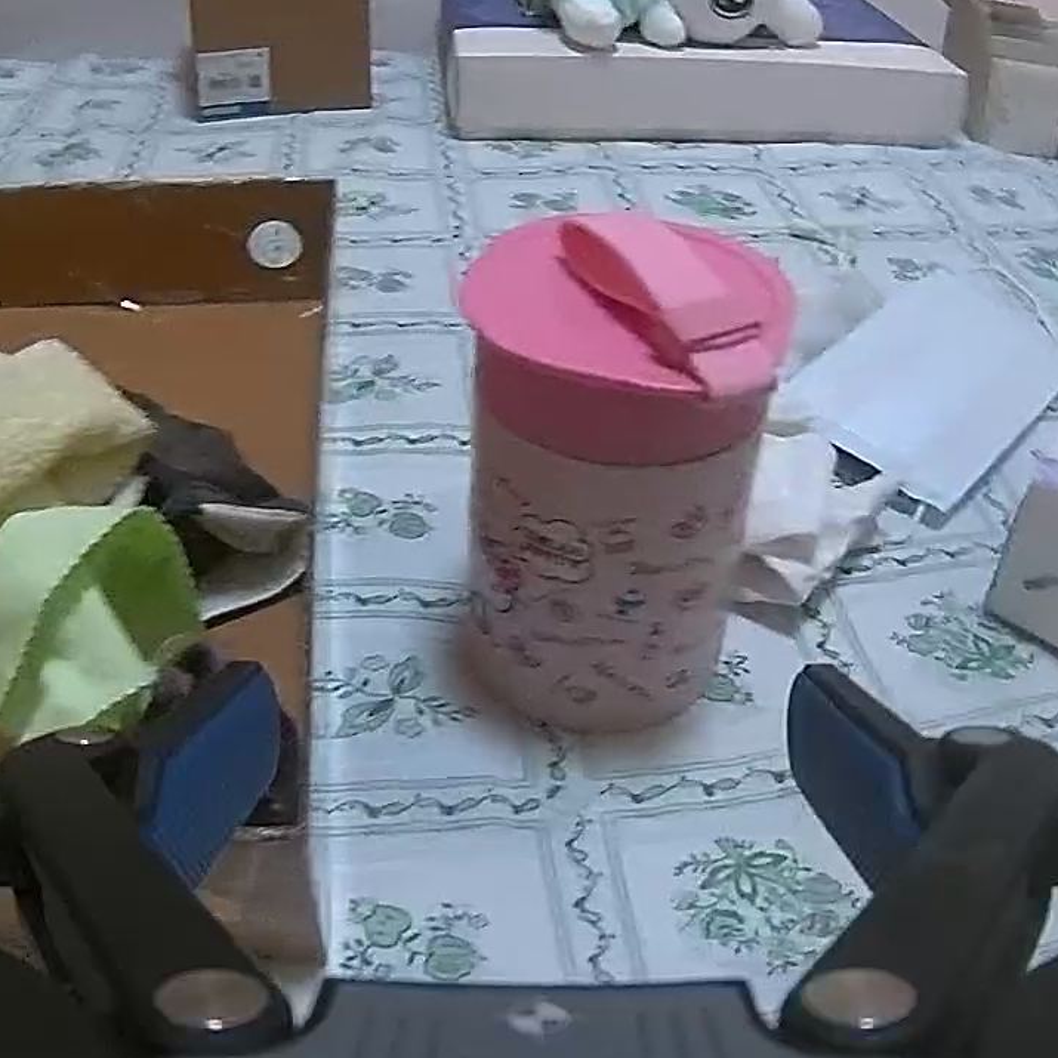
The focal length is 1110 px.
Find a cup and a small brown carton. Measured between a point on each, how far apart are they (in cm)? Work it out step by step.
Cup: at (619, 471), depth ≈ 28.2 cm
Small brown carton: at (278, 19), depth ≈ 69.1 cm
Gap in the image plane ≈ 33.8 cm
Depth gap = 69.1 - 28.2 = 40.9 cm
Total distance = √(gap in the image plane² + depth gap²) = √(33.8² + 40.9²) = 53.1 cm
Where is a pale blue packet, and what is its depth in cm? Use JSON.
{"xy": [937, 389], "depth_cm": 48.0}
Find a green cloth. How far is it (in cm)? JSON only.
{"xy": [71, 619], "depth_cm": 26.6}
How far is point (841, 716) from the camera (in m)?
0.13
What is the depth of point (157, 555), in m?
0.29
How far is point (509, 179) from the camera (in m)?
0.66
